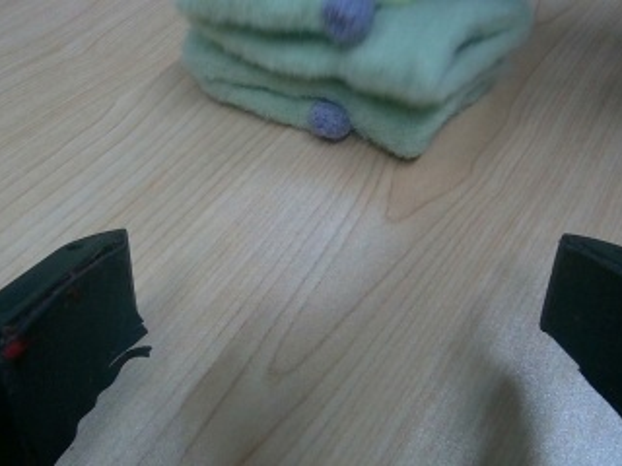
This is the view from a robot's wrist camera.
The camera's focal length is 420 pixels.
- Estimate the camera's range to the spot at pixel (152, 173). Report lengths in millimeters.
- The depth is 153 millimeters.
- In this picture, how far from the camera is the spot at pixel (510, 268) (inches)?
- Close to 4.8 inches.
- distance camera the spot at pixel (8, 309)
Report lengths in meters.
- 0.058 meters or so.
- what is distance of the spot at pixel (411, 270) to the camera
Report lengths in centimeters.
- It's 12.3 centimeters away.
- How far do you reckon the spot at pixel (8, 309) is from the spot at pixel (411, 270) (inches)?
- Looks like 3.8 inches.
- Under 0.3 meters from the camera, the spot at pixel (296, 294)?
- Yes.
